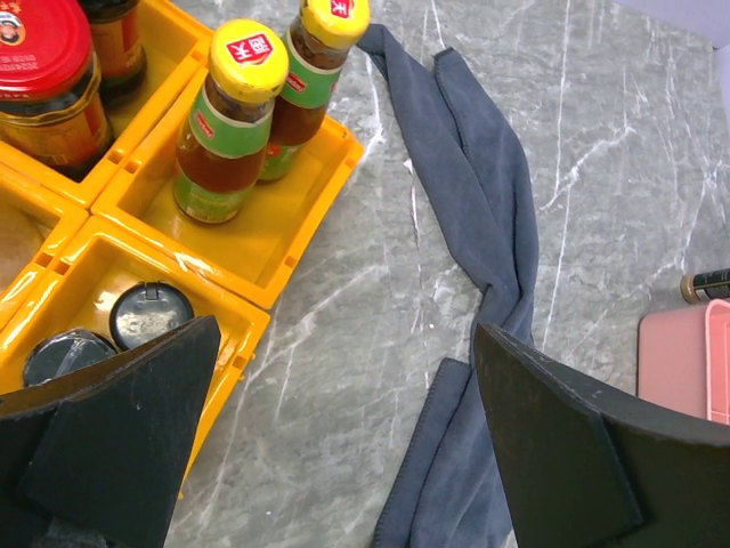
distance from fingertips to the grey-blue cloth at (447, 502) in cm?
Around 30.3 centimeters
